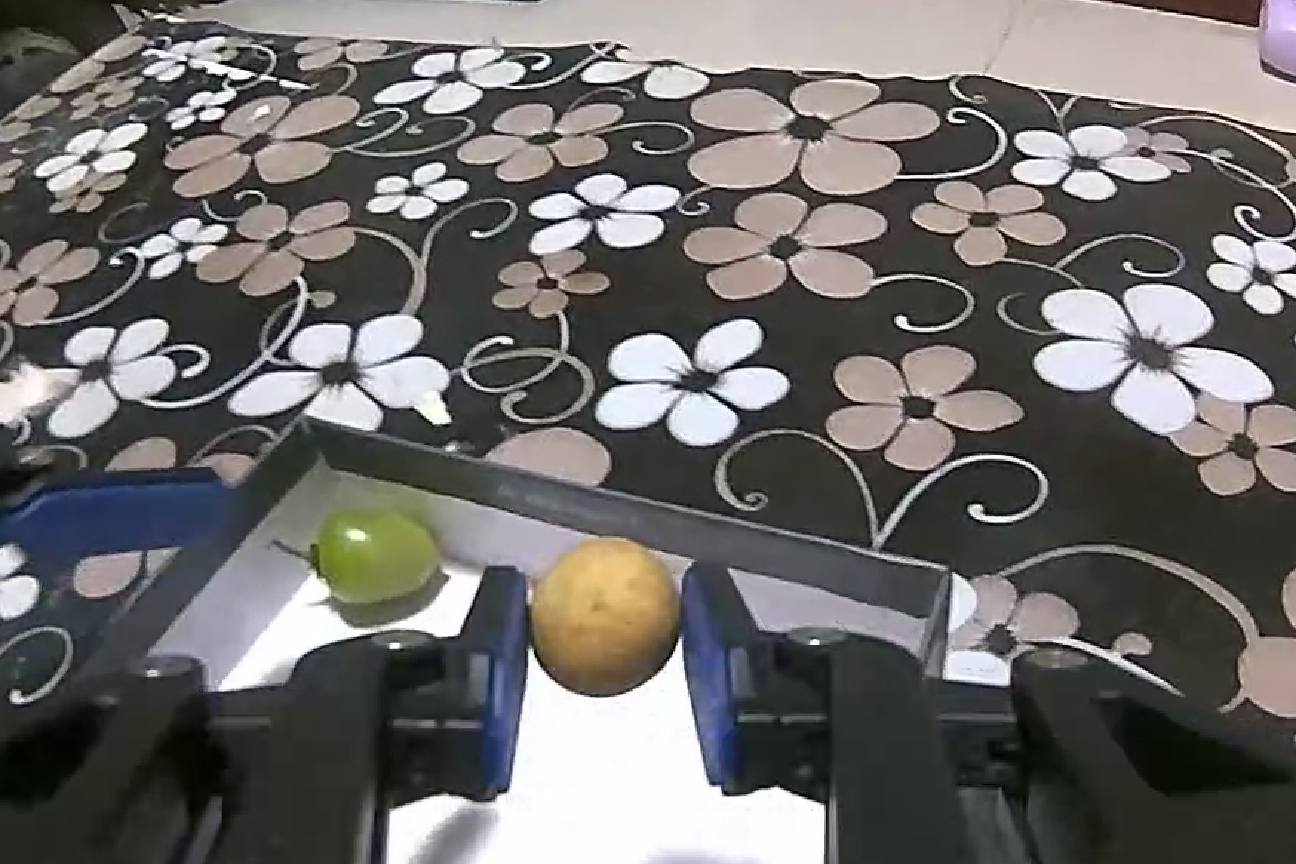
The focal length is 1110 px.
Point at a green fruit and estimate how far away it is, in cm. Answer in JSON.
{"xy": [368, 552], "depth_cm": 26.8}
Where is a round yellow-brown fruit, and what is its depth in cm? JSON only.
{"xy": [607, 605], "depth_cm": 13.2}
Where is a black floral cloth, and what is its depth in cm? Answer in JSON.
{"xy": [1060, 351], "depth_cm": 31.4}
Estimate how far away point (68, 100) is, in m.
0.64
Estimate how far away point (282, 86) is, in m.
0.58
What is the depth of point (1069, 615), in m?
0.24
